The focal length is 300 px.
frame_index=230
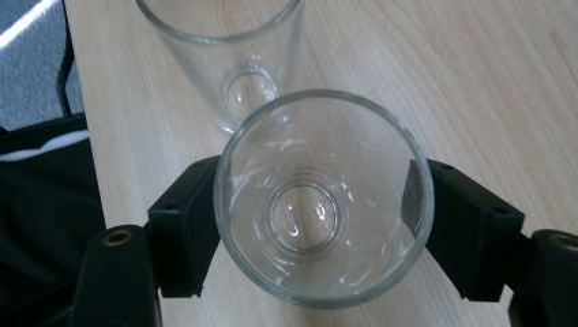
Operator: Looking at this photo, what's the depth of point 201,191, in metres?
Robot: Roughly 0.081 m.
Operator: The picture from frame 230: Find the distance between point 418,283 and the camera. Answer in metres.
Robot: I'd say 0.180 m.
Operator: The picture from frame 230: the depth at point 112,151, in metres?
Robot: Estimated at 0.200 m.
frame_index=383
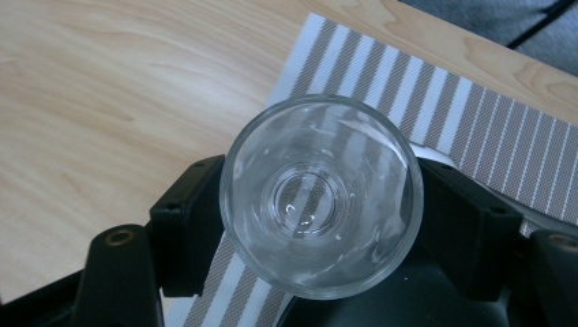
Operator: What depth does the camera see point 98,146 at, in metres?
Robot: Approximately 0.221 m.
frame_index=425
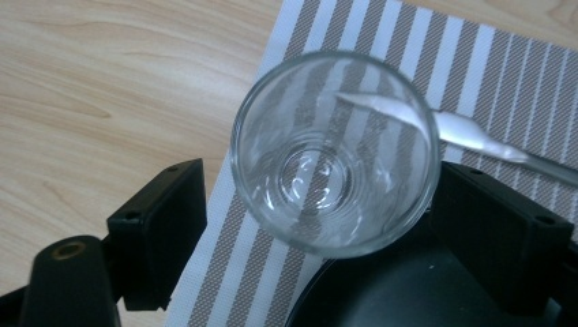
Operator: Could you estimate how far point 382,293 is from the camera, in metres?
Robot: 0.177 m, roughly.
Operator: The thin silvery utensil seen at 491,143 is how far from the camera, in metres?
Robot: I'd estimate 0.191 m.
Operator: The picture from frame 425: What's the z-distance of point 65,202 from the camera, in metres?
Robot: 0.198 m, roughly.
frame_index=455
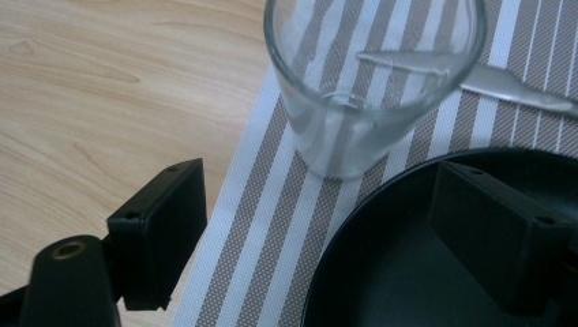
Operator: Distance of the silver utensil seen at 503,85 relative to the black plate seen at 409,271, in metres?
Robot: Best guess: 0.131 m.
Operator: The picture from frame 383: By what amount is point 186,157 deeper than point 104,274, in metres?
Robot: Around 0.167 m deeper.
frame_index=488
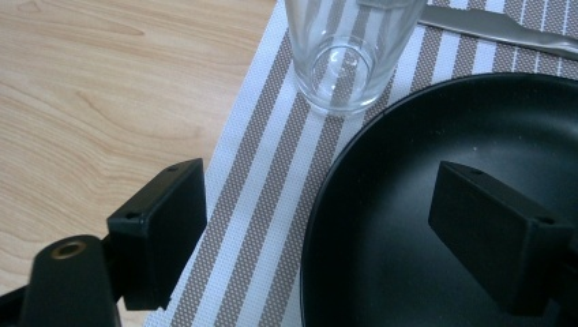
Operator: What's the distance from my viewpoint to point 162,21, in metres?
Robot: Close to 0.218 m.
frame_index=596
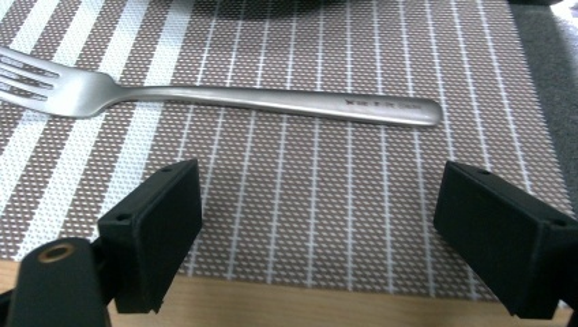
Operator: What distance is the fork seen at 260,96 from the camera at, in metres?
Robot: Maybe 0.117 m.
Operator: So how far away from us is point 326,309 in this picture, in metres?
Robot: Maybe 0.090 m.
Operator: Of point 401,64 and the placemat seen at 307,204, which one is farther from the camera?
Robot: Probably point 401,64.
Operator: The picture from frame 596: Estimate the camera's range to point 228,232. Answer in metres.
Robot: I'd estimate 0.100 m.
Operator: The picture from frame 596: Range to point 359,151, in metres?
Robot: 0.112 m from the camera.
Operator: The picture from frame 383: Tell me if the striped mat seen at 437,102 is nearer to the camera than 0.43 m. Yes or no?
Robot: yes
